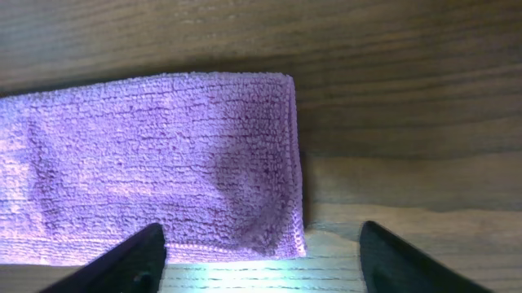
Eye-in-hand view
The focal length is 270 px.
Is my end effector aligned on the purple cloth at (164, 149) inside 3.9 centimeters?
Answer:
no
What forward advance puts the fingertips level with the purple cloth? A rough figure will do. Use a full sentence.
Answer:
Along where the gripper points, the separation between its tips and the purple cloth is 6 centimeters.
